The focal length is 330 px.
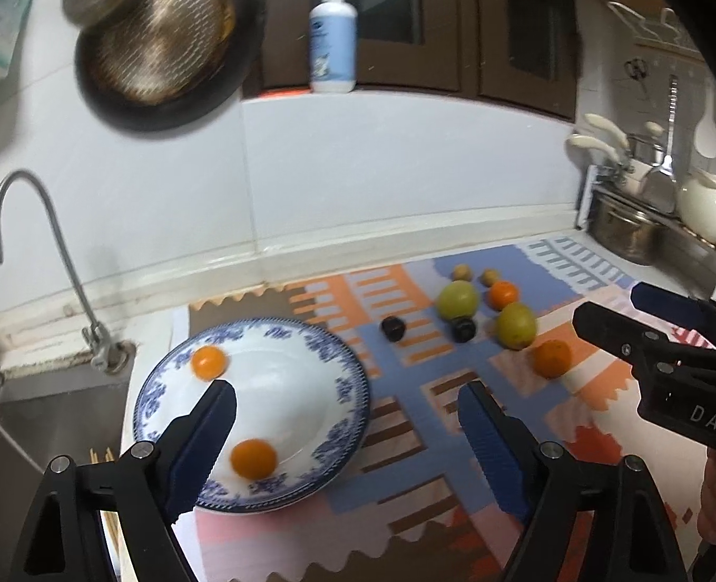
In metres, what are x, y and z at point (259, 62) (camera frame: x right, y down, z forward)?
(-0.129, -0.308, 0.342)

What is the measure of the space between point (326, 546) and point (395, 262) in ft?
1.261

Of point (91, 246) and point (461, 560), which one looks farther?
point (91, 246)

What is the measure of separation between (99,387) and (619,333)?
18.10 inches

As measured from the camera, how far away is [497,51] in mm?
440

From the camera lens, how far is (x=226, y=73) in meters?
0.263

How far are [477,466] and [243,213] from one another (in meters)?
0.375

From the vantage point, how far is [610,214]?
0.523 metres

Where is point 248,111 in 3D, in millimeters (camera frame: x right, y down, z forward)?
(-125, -210, 320)

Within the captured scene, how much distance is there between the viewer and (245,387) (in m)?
0.275

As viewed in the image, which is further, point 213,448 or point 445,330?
point 445,330

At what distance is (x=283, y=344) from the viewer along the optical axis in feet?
1.048

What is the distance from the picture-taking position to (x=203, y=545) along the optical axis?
15.0cm

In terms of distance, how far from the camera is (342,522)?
0.177 meters

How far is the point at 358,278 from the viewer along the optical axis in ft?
1.420

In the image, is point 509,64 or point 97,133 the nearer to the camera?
point 97,133

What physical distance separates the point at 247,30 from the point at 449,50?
34.6 centimetres
